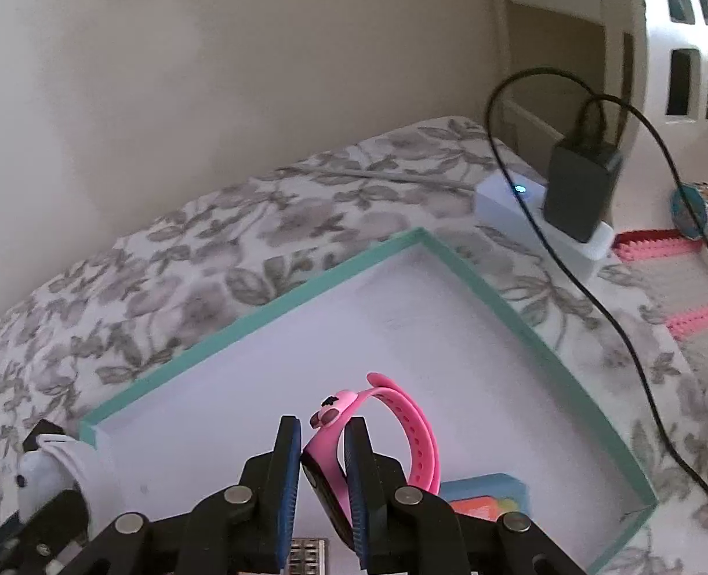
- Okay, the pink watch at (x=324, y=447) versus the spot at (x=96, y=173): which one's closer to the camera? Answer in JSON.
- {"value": "pink watch at (x=324, y=447)"}
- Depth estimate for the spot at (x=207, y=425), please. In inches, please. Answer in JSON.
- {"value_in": 8.0}
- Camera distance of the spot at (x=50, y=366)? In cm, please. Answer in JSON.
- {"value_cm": 27.9}
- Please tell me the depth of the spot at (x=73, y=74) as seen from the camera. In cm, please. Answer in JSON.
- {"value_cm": 27.6}
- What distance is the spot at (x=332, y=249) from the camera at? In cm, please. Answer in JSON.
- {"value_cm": 27.9}
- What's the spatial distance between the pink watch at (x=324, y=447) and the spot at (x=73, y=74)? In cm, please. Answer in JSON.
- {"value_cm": 48.8}
